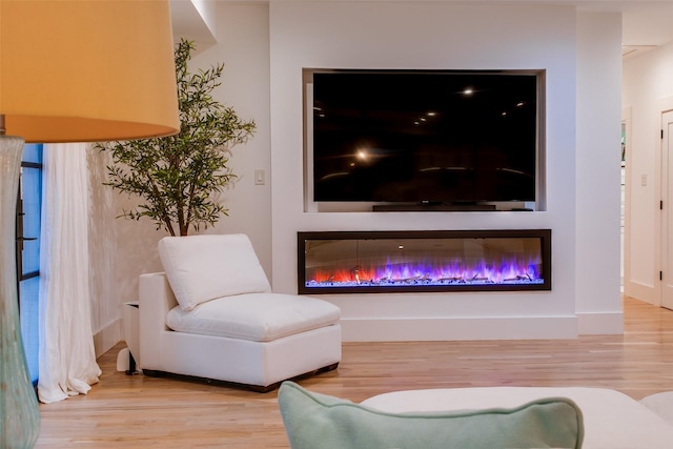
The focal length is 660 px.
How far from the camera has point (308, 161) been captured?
5.10 metres

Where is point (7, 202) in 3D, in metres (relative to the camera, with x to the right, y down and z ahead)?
(-0.47, -0.03, 0.94)

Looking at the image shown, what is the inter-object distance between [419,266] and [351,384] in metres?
1.51

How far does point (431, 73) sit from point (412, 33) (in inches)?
12.9

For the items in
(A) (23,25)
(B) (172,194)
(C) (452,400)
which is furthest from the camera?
(B) (172,194)

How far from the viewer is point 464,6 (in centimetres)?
496

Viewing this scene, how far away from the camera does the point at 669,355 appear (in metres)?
4.43

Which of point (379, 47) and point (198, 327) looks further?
point (379, 47)

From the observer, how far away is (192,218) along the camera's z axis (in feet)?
15.8

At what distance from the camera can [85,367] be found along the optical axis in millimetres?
3785

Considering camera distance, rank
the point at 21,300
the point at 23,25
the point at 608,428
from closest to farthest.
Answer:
1. the point at 23,25
2. the point at 608,428
3. the point at 21,300

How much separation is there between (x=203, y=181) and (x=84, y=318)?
1.25 metres

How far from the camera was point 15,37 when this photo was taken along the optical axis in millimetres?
738

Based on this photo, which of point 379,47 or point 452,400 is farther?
point 379,47

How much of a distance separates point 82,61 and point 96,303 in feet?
13.5

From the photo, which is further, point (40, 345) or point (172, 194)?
point (172, 194)

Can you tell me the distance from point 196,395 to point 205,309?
0.50 meters

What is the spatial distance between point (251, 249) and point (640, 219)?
14.6 feet

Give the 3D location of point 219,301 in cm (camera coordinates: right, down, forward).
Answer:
(-71, 46, 398)

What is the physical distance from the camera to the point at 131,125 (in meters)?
1.10

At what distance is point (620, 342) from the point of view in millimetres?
4867

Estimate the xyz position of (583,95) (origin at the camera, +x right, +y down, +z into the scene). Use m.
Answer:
(1.91, -1.00, 5.13)

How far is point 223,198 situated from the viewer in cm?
512
